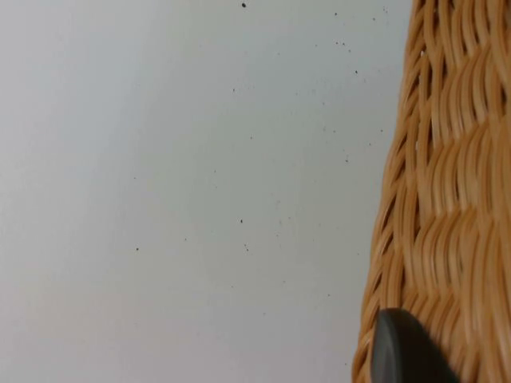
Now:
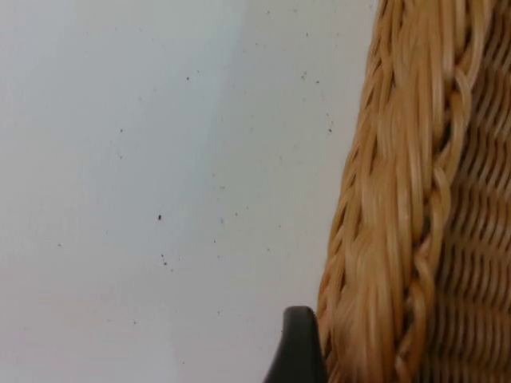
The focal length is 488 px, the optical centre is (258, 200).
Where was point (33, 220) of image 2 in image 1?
[160, 225]
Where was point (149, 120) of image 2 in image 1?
[222, 162]
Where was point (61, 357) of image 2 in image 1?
[181, 308]
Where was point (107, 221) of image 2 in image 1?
[202, 224]
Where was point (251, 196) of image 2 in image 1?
[291, 205]
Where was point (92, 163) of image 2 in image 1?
[190, 190]
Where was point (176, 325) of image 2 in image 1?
[250, 290]
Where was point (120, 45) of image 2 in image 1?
[202, 119]
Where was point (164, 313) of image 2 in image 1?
[241, 282]
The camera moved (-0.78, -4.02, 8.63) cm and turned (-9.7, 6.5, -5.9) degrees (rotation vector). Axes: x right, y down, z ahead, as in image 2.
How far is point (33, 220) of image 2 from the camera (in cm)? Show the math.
Match in image 1: (160, 225)
Lens distortion: small
With the camera's turn undone = (160, 225) rotated by (9.7, -6.5, 5.9) degrees = (102, 128)
Parallax in y = 128 − 220 = -92 px
Pixels from centre = 128 − 200 = -72 px
Depth = (focal length × move down − pixels from centre × move ahead) / parallax = (488 × (-4.02) − (-72) × 8.63) / (-92) = (-1961.76 − (-621.36)) / (-92) = -1340.4 / (-92) = 14.6 cm
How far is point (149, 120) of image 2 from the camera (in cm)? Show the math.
Match in image 1: (222, 162)
Lens distortion: small
With the camera's turn undone = (222, 162) rotated by (9.7, -6.5, 5.9) degrees = (172, 69)
Parallax in y = 69 − 120 = -51 px
Pixels from centre = 69 − 200 = -131 px
Depth = (focal length × move down − pixels from centre × move ahead) / parallax = (488 × (-4.02) − (-131) × 8.63) / (-51) = (-1961.76 − (-1130.53)) / (-51) = -831.23 / (-51) = 16.3 cm
